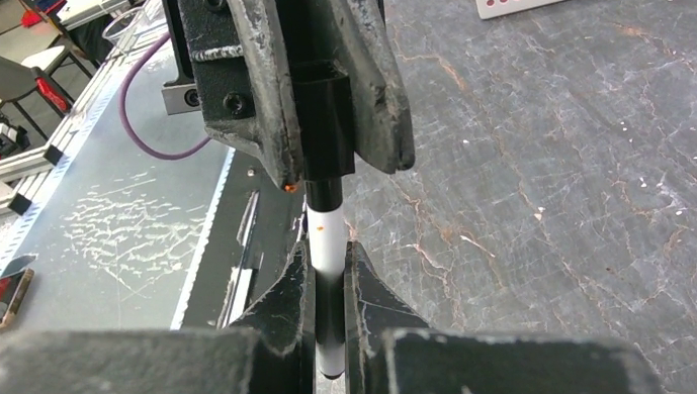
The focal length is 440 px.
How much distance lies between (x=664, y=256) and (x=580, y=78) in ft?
0.66

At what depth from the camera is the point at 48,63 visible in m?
2.44

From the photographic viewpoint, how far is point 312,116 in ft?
0.31

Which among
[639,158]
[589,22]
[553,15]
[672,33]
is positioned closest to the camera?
[639,158]

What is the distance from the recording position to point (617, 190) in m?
0.34

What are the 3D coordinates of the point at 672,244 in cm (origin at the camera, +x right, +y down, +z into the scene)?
(22.1, 3.3, 30.1)

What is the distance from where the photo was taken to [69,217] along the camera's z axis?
24.07 inches

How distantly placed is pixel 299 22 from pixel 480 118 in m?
0.37

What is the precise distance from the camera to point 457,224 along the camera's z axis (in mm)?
374

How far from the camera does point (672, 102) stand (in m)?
0.37

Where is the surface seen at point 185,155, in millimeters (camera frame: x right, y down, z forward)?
(-219, -57, 583)

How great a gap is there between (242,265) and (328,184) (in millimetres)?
354

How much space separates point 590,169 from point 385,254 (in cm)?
18.2

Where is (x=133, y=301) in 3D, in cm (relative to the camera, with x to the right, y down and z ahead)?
(-23.0, 11.1, 45.7)

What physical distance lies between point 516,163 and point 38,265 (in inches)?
23.58

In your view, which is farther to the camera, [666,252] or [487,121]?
[487,121]

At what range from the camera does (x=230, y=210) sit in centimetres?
49.0

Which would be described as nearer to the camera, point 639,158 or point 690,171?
point 690,171

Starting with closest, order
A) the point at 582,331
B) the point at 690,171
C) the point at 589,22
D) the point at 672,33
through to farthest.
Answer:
1. the point at 582,331
2. the point at 690,171
3. the point at 672,33
4. the point at 589,22

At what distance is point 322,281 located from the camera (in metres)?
0.11

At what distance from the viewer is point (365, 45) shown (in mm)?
93

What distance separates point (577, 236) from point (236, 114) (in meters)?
0.29

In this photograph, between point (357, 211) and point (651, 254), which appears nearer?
point (651, 254)
